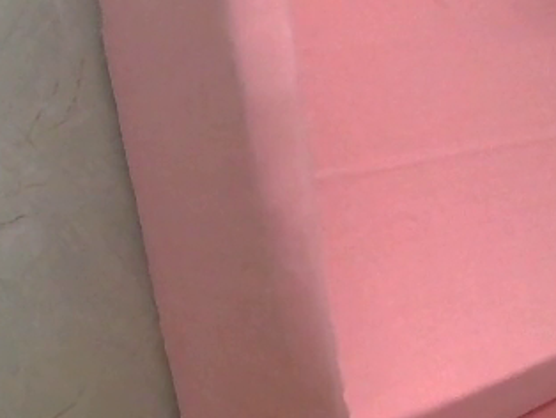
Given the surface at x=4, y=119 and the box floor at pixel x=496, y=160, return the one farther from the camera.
the box floor at pixel x=496, y=160

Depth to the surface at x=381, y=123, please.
124 mm

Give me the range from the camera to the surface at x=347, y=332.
120 mm

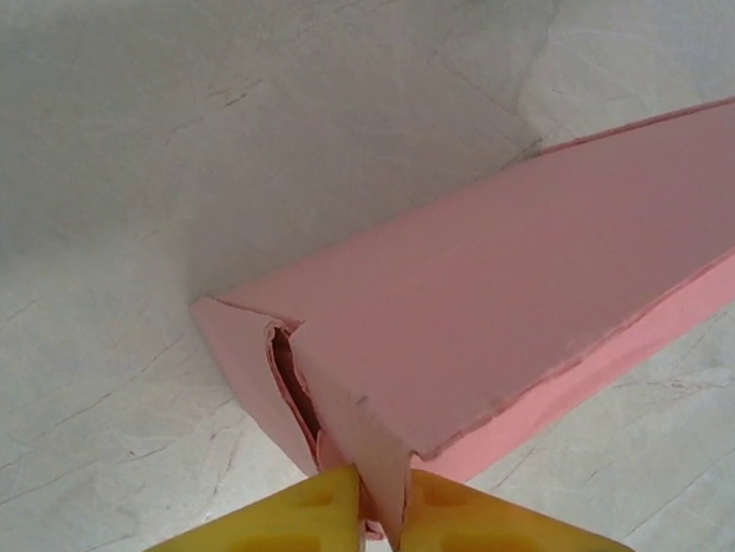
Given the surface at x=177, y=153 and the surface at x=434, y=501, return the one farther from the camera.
the surface at x=177, y=153

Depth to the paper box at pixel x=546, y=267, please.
97 mm

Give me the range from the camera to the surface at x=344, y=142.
206 mm

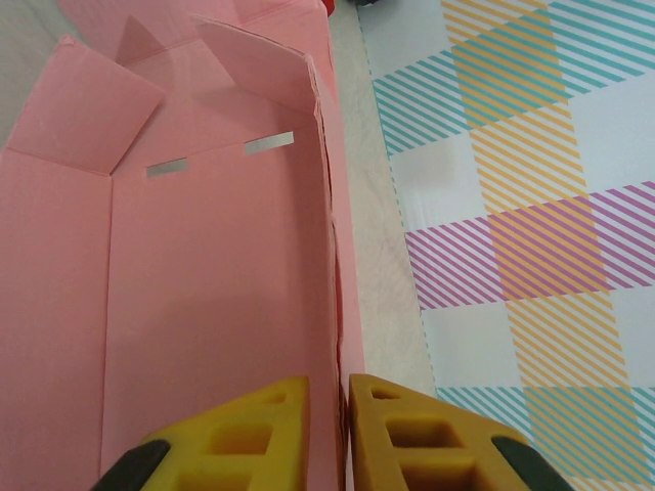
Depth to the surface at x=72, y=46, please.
123 mm

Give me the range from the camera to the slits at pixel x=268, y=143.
140 mm

